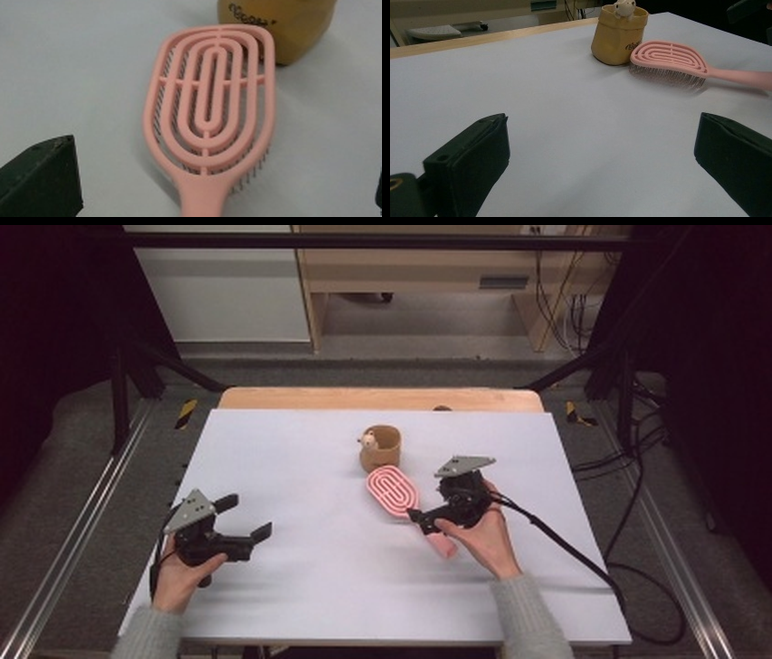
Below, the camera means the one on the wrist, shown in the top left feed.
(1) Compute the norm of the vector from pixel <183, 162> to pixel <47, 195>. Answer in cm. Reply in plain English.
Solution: About 9.1 cm apart.
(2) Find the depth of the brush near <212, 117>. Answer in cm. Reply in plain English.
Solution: Depth: 16.6 cm.
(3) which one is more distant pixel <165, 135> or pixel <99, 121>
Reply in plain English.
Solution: Looks like pixel <99, 121>.
